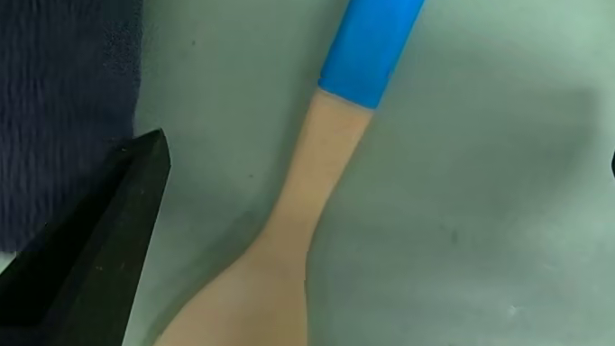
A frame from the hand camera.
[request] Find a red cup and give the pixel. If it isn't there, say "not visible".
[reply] not visible
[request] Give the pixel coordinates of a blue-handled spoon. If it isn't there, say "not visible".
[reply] (316, 180)
